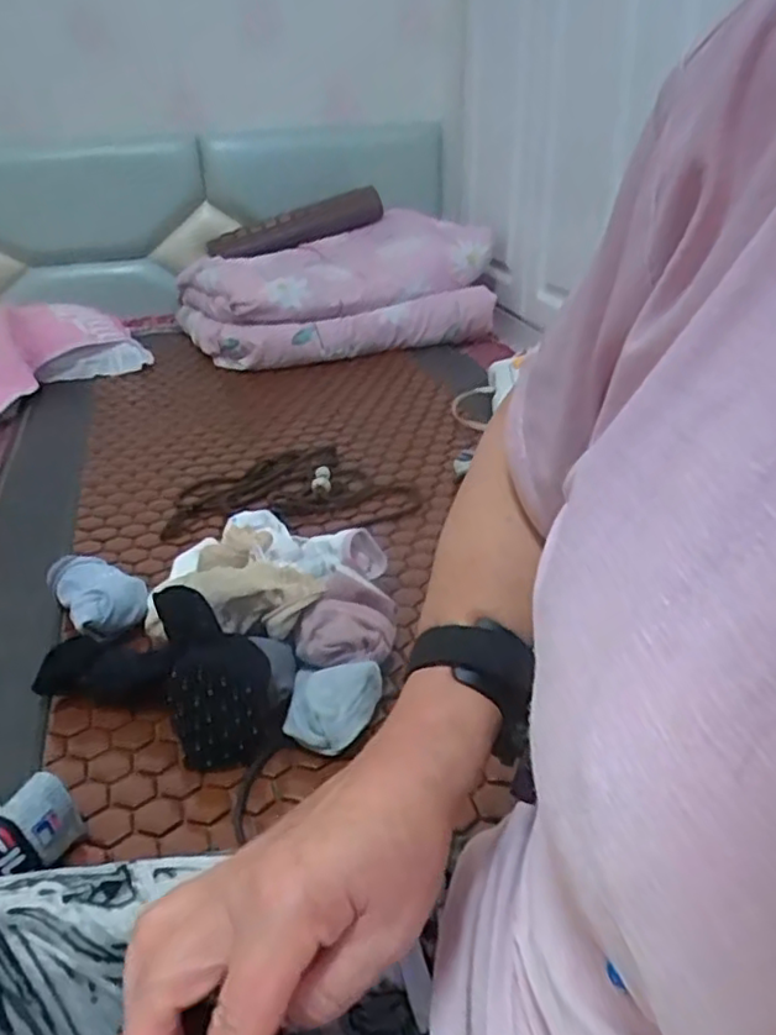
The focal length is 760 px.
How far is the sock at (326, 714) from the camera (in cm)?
59.7
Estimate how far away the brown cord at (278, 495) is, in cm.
98.5
